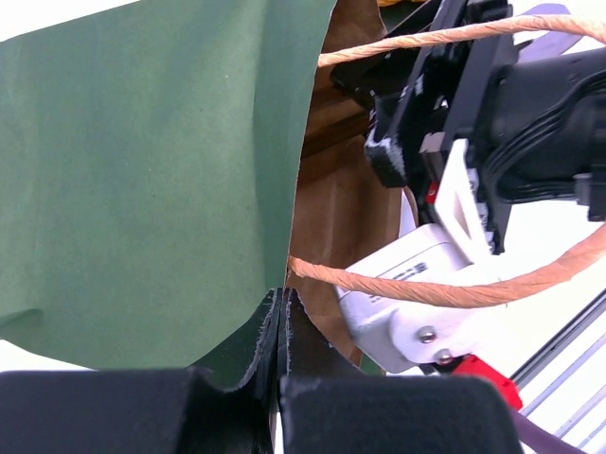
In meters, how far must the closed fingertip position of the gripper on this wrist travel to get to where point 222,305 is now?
0.043

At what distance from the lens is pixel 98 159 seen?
9.09 inches

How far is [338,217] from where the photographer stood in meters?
0.277

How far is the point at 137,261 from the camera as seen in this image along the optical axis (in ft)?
0.670

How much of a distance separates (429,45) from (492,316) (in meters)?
0.107

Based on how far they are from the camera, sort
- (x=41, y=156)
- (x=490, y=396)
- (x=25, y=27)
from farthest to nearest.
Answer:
(x=25, y=27), (x=41, y=156), (x=490, y=396)

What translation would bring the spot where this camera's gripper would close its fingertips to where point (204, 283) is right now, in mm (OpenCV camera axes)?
(-43, 2, 32)

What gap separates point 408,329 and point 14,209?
281mm

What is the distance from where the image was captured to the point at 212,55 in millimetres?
187

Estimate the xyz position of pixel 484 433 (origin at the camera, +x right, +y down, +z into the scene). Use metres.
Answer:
(0.014, 0.016, 0.029)

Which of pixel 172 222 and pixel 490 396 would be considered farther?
pixel 172 222

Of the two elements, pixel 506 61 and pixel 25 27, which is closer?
pixel 506 61

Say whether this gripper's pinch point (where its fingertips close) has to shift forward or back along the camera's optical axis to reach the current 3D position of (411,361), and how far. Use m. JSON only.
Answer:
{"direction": "back", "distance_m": 0.030}

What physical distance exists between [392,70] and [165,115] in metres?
0.123

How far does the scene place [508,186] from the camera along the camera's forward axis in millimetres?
145

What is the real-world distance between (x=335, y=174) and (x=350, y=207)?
29 millimetres

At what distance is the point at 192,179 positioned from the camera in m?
0.187

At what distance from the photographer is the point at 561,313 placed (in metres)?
0.322

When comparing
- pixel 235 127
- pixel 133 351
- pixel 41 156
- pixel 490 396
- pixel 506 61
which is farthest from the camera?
pixel 41 156

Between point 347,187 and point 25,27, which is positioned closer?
point 347,187

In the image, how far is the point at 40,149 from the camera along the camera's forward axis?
0.254m

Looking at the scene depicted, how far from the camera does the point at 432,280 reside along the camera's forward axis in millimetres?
121

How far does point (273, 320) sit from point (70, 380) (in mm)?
77

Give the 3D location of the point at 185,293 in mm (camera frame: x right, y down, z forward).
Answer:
(-63, 32, 186)

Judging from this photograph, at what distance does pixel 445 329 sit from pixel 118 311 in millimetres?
178

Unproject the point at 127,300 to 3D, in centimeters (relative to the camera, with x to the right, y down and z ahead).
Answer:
(-10.1, 3.9, 20.5)

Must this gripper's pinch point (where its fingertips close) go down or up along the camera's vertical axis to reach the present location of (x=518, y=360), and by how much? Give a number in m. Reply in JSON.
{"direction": "down", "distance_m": 0.089}
